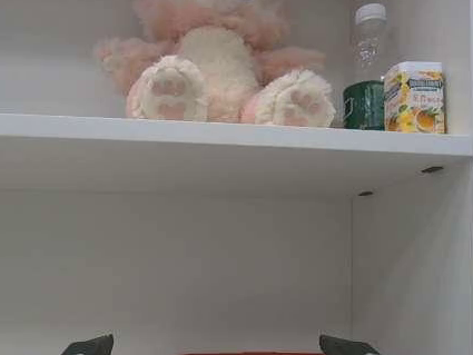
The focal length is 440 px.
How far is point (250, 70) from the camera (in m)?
0.47
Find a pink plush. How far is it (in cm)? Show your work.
Position in the image: (222, 78)
Edge pixels: (104, 41), (316, 52)
Size in the image = √((316 - 104)² + (52 - 41)²) = 212 px
True size ≈ 23.3 cm
Distance = focal length · true size / size in the image = 440 · 23.3 / 212 = 48.4 cm
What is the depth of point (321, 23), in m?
0.62
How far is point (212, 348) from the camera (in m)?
0.57
